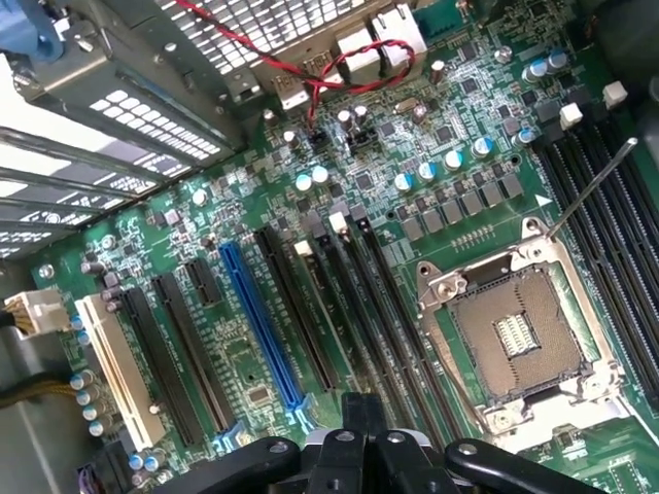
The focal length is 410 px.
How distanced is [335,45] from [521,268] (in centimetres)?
13.9

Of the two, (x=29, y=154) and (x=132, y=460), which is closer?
(x=29, y=154)

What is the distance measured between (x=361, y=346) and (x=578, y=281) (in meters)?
0.111

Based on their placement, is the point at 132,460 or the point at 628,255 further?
the point at 132,460

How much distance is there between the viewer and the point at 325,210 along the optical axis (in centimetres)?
21.1

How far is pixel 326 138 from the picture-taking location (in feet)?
0.644

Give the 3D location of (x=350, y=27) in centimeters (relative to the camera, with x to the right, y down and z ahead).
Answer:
(1.0, -9.9, 17.8)

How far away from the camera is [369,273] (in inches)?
8.13

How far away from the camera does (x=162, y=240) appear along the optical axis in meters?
0.221

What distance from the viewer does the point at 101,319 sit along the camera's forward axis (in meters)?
0.210

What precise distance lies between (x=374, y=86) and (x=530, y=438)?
0.188 m

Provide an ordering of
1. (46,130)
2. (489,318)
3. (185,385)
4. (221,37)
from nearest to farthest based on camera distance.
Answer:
(46,130), (221,37), (489,318), (185,385)

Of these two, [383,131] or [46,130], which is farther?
[383,131]

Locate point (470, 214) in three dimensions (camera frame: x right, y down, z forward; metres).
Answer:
(0.069, -0.018, 0.197)

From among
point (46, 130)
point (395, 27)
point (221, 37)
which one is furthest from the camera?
point (395, 27)

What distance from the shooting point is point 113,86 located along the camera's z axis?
11.8 centimetres

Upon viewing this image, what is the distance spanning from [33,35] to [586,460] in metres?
0.274

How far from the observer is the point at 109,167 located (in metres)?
0.170

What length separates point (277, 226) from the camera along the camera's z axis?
0.214m

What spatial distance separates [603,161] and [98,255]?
0.874 feet

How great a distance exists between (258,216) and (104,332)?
0.101 metres

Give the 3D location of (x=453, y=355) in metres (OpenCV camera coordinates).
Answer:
(0.063, 0.053, 0.205)

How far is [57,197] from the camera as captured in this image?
177 mm
